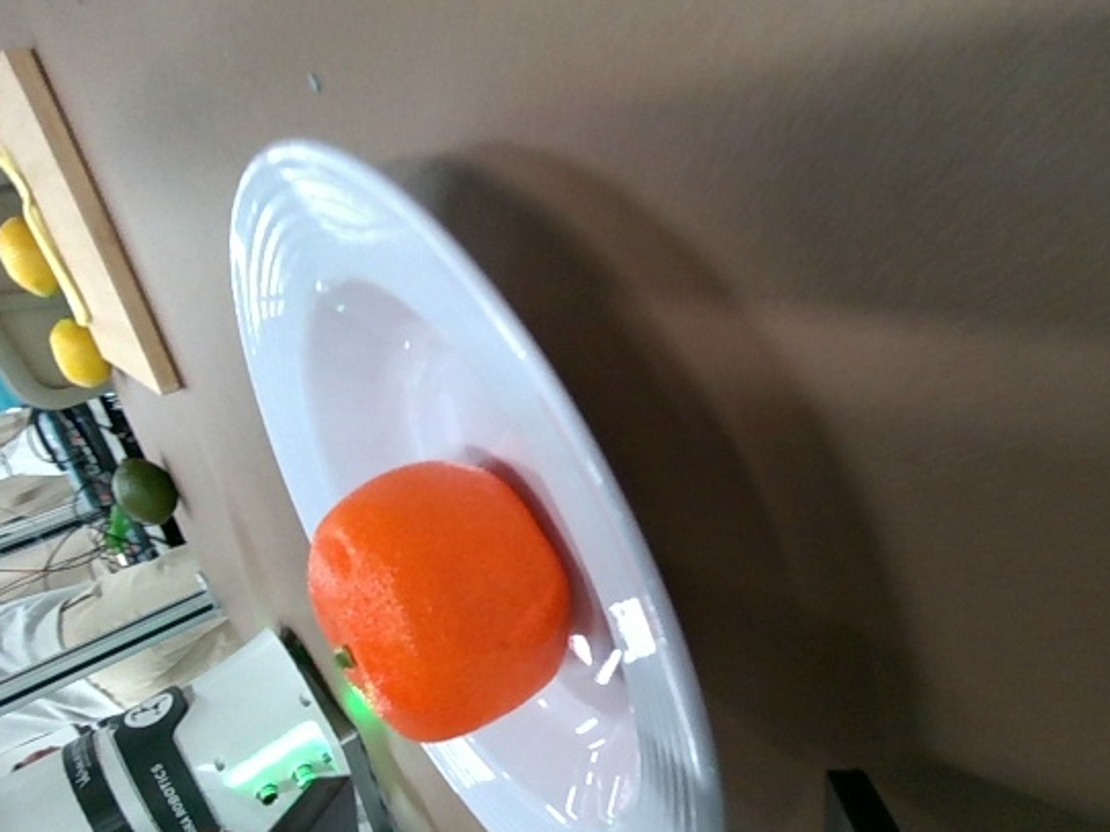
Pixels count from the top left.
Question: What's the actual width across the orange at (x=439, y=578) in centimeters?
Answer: About 5.8 cm

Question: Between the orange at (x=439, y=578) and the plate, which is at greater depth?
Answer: The plate

